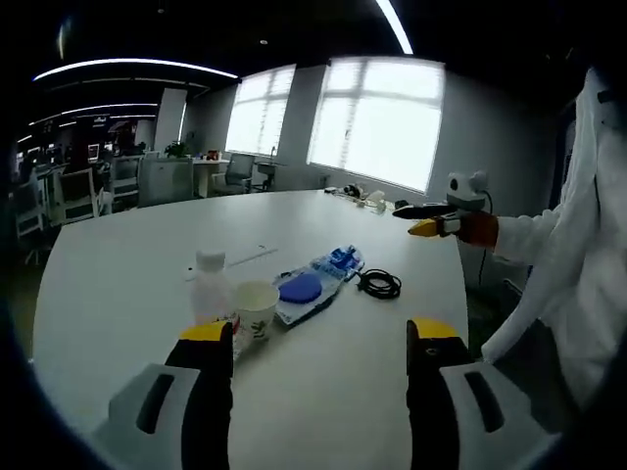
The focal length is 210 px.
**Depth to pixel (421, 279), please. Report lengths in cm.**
57.8 centimeters

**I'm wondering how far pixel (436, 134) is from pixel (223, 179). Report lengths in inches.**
119.4 inches

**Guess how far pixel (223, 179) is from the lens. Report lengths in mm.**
2907 millimeters

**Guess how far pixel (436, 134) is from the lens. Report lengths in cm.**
192.7 centimeters

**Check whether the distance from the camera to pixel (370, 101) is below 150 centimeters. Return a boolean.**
false

